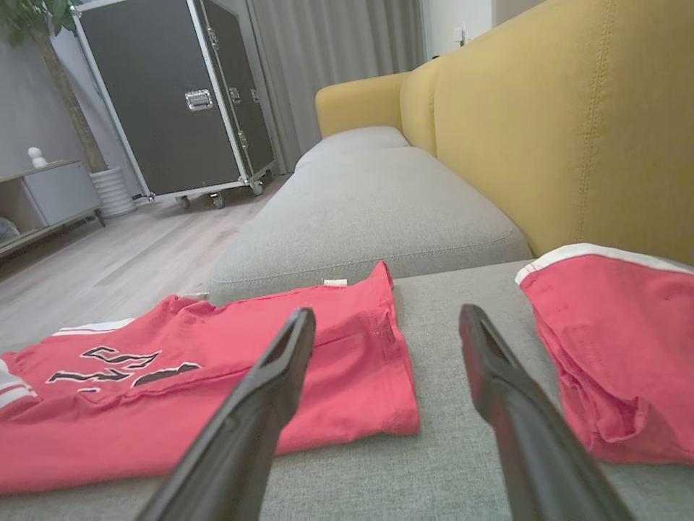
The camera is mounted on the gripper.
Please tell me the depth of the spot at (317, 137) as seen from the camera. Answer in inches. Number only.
137.3
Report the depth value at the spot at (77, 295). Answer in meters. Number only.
1.603
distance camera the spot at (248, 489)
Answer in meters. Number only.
0.062
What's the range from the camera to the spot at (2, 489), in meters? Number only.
0.206
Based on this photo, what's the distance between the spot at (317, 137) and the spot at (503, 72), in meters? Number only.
2.990
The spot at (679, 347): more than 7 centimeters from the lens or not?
Yes.
